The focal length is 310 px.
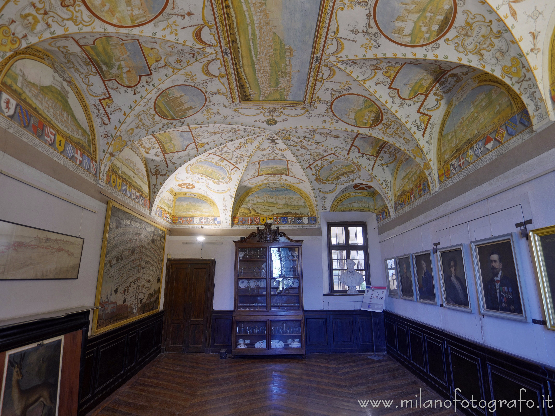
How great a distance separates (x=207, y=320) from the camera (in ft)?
30.4

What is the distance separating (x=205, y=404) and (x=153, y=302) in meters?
3.71

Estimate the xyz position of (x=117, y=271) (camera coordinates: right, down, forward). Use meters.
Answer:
(-3.20, 1.28, 6.27)

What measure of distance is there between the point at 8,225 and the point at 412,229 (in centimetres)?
708

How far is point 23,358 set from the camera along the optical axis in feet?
12.0

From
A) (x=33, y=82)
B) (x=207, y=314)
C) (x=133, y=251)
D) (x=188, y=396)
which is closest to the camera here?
(x=33, y=82)

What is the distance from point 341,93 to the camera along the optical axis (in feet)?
18.8

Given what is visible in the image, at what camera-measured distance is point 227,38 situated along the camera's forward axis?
14.4 ft

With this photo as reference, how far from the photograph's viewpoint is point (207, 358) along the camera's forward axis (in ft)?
28.0

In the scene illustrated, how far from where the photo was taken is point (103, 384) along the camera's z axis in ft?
18.3

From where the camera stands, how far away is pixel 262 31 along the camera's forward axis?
14.3 feet

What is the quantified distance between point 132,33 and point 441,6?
12.8 feet

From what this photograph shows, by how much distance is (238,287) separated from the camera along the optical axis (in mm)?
9305

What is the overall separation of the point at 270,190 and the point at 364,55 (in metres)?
6.21

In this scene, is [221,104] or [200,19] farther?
[221,104]

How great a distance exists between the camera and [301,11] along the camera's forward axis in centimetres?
405

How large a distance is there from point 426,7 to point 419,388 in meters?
6.37

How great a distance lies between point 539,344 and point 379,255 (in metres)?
6.22

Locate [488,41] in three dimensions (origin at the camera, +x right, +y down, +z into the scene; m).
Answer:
(2.61, -2.06, 3.88)

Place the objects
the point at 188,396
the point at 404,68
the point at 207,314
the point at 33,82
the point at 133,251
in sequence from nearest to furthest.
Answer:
the point at 33,82 → the point at 404,68 → the point at 188,396 → the point at 133,251 → the point at 207,314

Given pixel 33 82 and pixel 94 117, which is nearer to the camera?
pixel 33 82

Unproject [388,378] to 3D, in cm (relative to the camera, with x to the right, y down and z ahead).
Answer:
(237, 365, 673)

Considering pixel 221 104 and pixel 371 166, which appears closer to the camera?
pixel 221 104
